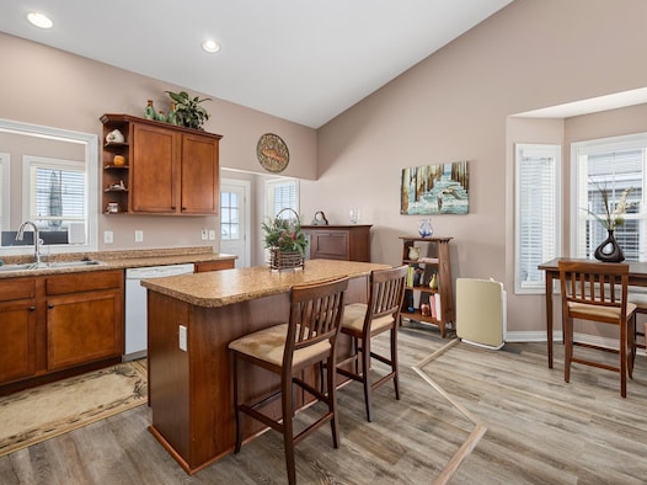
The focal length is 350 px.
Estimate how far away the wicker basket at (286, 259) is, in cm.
254.3
